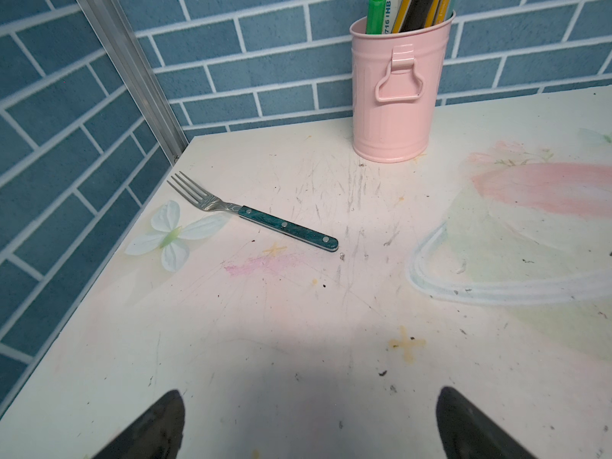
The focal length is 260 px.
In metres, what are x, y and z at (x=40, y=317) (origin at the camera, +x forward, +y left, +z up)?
(0.264, 0.276, -0.085)

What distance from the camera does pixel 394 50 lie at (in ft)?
0.80

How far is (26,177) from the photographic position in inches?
10.51

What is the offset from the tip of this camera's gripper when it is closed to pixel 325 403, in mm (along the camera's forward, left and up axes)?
(67, -12, -46)

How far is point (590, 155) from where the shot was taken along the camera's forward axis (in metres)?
0.27

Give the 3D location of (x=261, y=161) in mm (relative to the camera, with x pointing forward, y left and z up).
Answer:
(369, 63, 86)

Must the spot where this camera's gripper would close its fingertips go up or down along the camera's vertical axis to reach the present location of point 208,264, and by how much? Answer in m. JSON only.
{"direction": "up", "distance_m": 0.025}

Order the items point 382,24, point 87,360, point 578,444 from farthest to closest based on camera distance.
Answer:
1. point 382,24
2. point 87,360
3. point 578,444

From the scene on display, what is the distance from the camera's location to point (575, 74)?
364 mm

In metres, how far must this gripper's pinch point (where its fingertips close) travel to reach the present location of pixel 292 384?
0.09

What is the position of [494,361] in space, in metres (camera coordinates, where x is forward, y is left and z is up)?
(0.157, -0.120, -0.079)

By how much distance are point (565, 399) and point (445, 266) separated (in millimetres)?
99

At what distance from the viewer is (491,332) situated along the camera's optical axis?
0.555 ft

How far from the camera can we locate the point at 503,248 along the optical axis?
0.21 meters

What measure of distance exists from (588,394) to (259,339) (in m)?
0.20

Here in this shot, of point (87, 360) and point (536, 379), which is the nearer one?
point (536, 379)

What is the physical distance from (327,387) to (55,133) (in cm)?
37.8

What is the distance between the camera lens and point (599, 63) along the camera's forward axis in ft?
1.16

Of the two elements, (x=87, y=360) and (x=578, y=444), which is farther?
(x=87, y=360)

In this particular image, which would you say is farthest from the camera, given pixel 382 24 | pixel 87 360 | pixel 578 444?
pixel 382 24

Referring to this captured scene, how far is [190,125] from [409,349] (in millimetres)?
477

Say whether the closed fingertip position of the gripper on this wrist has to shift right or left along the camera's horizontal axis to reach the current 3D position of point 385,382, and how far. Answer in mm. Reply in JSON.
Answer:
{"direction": "right", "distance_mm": 51}

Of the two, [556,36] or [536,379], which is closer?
[536,379]

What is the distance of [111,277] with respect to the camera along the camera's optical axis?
265 millimetres

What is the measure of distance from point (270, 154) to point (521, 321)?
328 millimetres

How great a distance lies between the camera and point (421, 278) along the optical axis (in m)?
0.20

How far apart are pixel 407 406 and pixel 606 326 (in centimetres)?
14.1
